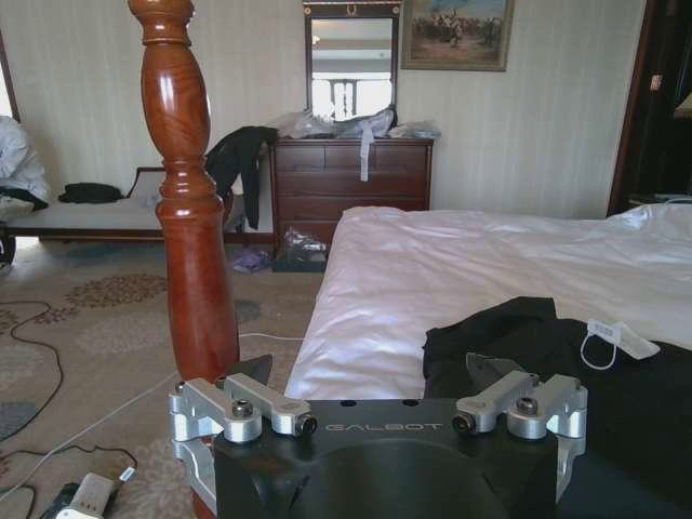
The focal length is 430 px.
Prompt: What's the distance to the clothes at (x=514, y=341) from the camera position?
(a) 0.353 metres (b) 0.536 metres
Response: b

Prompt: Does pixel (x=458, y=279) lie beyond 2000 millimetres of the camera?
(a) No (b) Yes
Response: a

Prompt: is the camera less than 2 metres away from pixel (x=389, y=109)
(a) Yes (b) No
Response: b

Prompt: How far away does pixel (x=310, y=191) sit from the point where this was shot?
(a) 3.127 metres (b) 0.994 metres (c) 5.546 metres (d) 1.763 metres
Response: a

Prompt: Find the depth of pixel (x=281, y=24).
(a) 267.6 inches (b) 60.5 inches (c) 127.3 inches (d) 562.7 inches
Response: c

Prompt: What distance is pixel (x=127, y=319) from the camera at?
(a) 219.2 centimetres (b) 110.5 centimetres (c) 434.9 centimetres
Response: a

